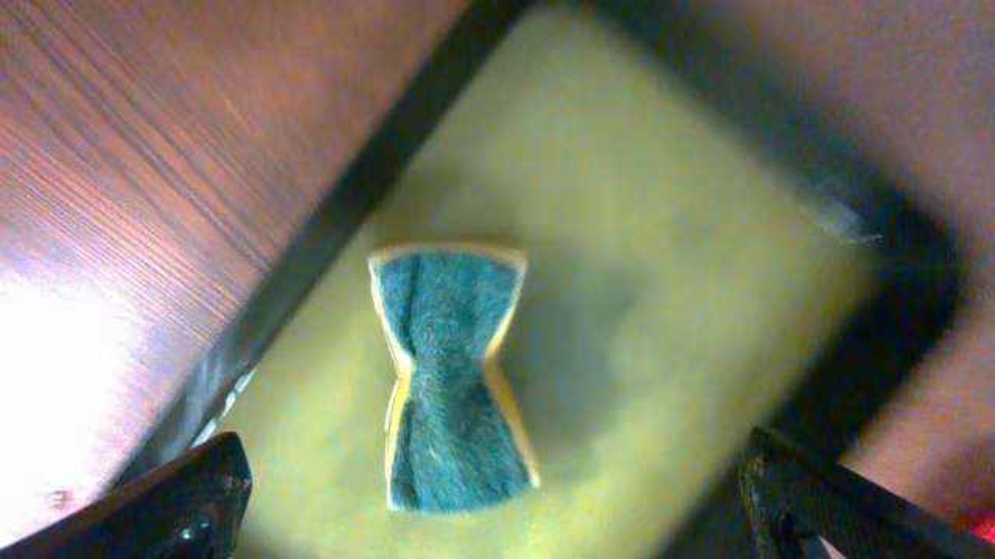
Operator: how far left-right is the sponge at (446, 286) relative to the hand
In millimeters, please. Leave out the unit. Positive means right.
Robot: -16
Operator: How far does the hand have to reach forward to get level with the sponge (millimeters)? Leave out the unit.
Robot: 79
